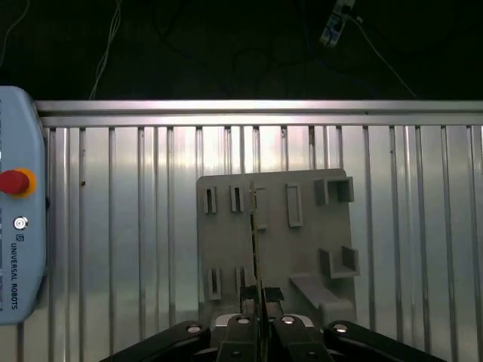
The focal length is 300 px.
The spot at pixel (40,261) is 3.2 cm above the table.
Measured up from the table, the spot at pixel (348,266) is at 2.7 cm.
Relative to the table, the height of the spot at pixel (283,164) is 0.0 cm.
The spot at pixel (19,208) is 3.6 cm above the table.
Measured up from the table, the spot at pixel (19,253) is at 3.5 cm.
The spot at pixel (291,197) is 1.5 cm above the table.
